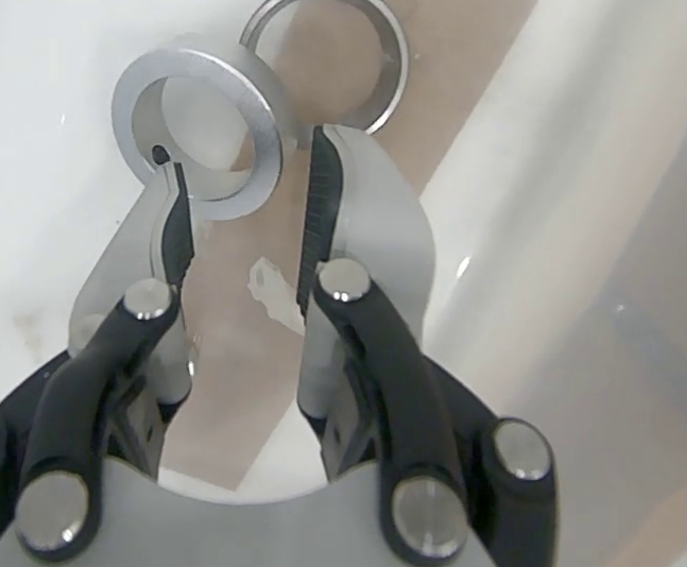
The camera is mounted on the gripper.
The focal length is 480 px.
The spot at [504, 27] is it farther from camera than the spot at [453, 328]?
1. No 2. Yes
=> 1
Report the depth difference of the spot at [56, 120] with respect to the spot at [383, 257].
1. 0.029m 2. 0.019m
=> 1
Along the optical axis, what's the offset from the spot at [400, 104] to the spot at [215, 342]?
1. 0.047m 2. 0.021m 3. 0.004m 4. 0.010m
=> 1
In this picture, how far from the camera is the spot at [421, 158]?
1. 0.106m 2. 0.159m
=> 2
need distance the spot at [421, 158] to the spot at [453, 328]
1. 0.127m 2. 0.076m
=> 2
